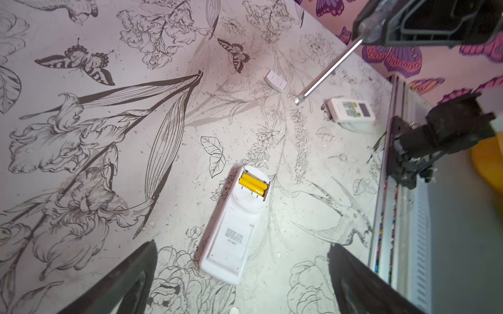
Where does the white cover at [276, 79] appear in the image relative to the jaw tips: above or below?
Above.
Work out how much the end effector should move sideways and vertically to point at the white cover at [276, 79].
Right by 8.3cm, up by 4.9cm.
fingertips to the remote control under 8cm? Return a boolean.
False
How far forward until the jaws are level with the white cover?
35.8cm.
